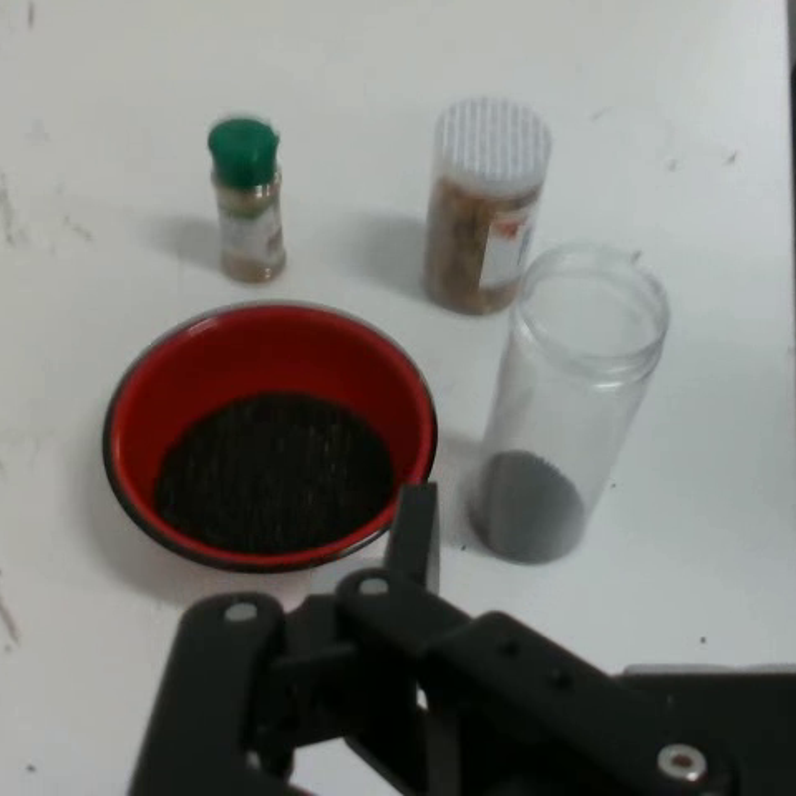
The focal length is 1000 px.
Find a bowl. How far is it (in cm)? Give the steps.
Location: (269, 435)
Opposite edges: (103, 437), (436, 437)
Size in pixels = 436 - 103 = 333 px
True size: about 15.5 cm
Distance = focal length * true size / size in pixels = 1000 * 15.5 / 333 = 46.5 cm
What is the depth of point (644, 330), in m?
0.403
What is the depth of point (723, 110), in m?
0.766
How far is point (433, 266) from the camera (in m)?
0.599
